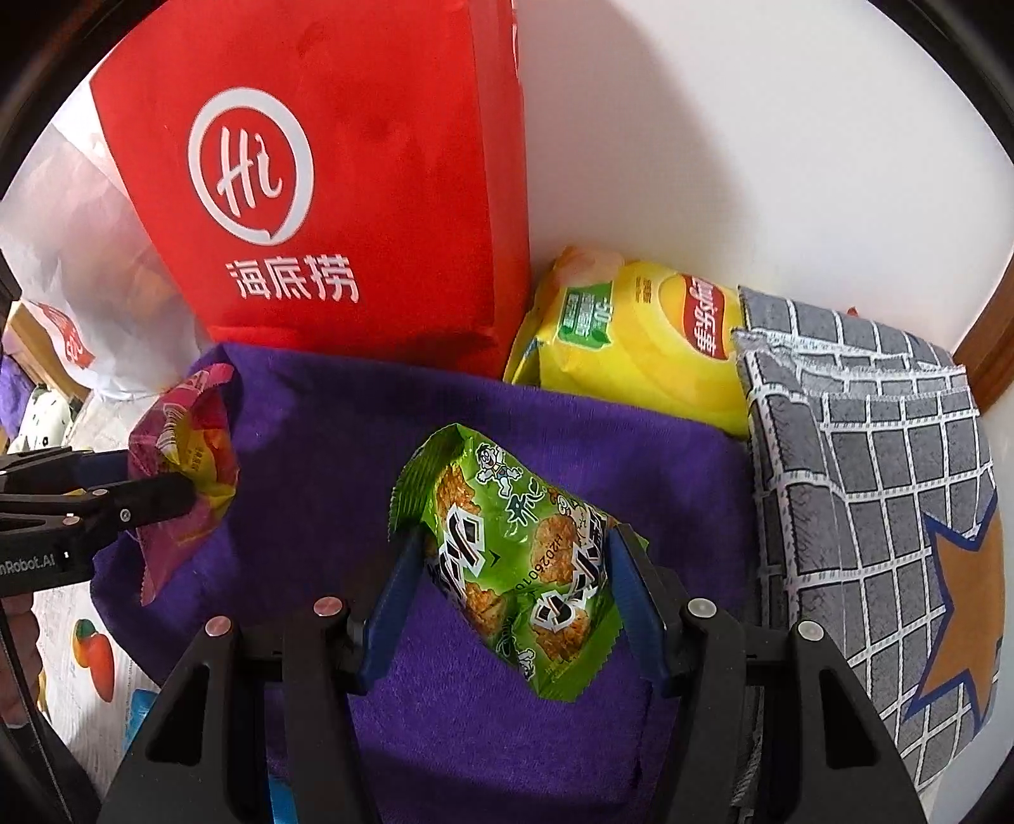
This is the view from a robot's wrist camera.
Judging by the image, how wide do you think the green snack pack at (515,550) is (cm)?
Approximately 4.4 cm.

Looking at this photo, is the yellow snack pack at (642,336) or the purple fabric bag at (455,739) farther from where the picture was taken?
The yellow snack pack.

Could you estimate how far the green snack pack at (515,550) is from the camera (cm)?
Approximately 9.5 cm.

